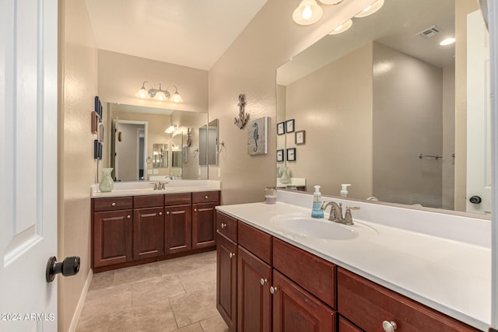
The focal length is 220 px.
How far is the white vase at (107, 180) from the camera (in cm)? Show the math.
Edges: (106, 167), (106, 192)
True size ~ 29.7 cm
Size in the image = 192 - 167 = 25 px
Depth = focal length * true size / size in the image = 220 * 29.7 / 25 = 261.4 cm
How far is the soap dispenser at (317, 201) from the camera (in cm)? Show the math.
Edges: (318, 185), (317, 218)
True size ~ 20.0 cm
Size in the image = sqrt((318 - 317)**2 + (218 - 185)**2) = 33 px
Depth = focal length * true size / size in the image = 220 * 20.0 / 33 = 133.3 cm
